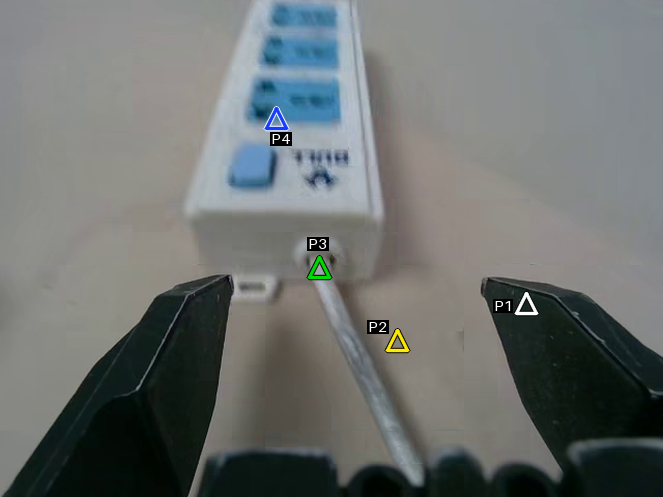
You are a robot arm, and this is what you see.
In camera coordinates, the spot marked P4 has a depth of 0.14 m.
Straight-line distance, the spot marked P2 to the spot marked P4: 0.08 m.
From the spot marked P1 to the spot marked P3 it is 0.06 m.
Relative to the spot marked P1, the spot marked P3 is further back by 0.04 m.
